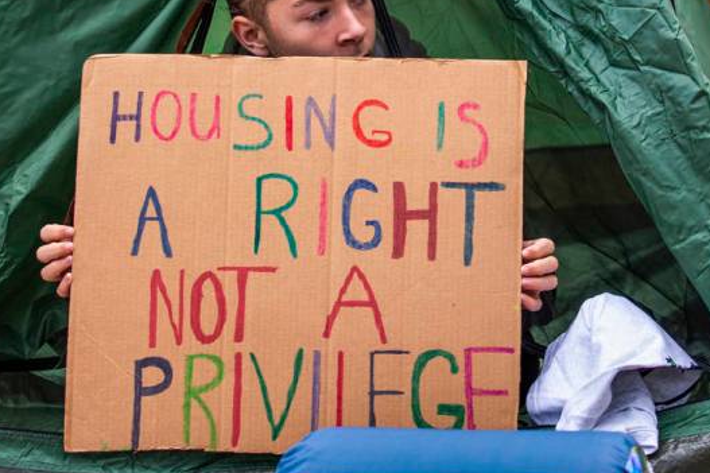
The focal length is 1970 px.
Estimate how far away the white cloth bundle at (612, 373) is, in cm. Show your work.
Edges: (632, 302), (557, 430)
Physical size ≈ 22.9 cm
Size in pixels = sqrt((632 - 557)^2 + (430 - 302)^2) = 148 px
Depth = focal length * physical size / size in pixels = 1970 * 22.9 / 148 = 304.8 cm
